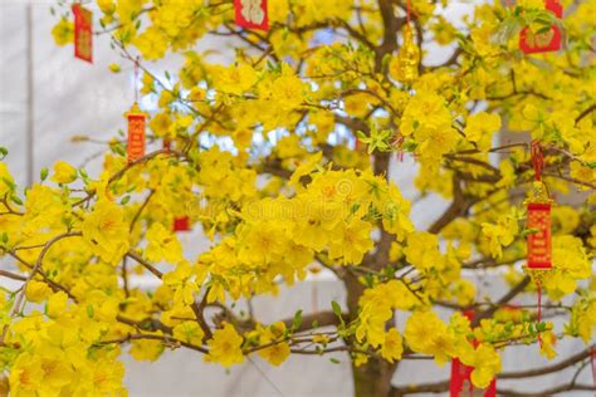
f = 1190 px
How much farther into the scene does the red envelope decoration at (83, 33) lie than the point at (438, 122) (millimetres)? Number only.
323
How much farther into the scene does the point at (292, 145) lie than the red tag with gold lettering at (540, 235) (millimetres)? Number only.
304
From the viewpoint of this shot, is the point at (439, 132) under 500 millimetres away?
No
I'm checking: the point at (73, 271) further than 3000 millimetres from the camera?
No
